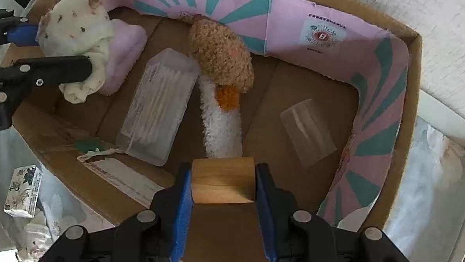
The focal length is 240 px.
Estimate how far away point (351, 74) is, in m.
0.190
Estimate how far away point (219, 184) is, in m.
0.106
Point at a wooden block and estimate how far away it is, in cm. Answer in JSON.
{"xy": [218, 180], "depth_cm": 10.6}
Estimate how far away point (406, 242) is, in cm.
16.1
